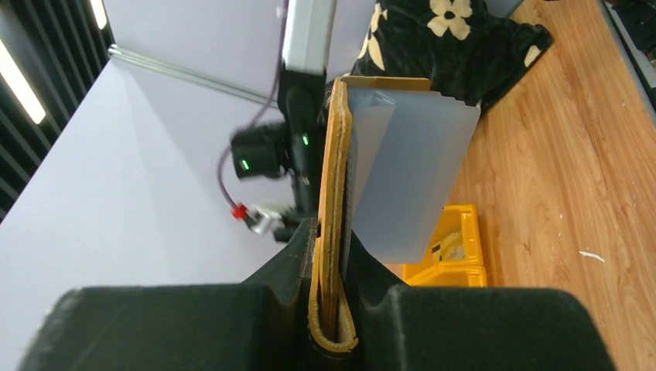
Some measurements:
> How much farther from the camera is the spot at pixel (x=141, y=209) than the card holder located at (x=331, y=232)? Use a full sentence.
The distance from the camera to the spot at pixel (x=141, y=209) exceeds that to the card holder located at (x=331, y=232) by 30.4 inches.
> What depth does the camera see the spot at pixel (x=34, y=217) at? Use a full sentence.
Seen from the camera, the spot at pixel (x=34, y=217) lies at a depth of 30.7 inches.
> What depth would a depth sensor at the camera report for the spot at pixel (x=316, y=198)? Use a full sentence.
The spot at pixel (x=316, y=198) lies at roughly 17.3 inches from the camera.
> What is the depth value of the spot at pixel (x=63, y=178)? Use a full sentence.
The image puts the spot at pixel (x=63, y=178) at a depth of 32.8 inches.
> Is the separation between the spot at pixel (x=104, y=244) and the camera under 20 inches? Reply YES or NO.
NO
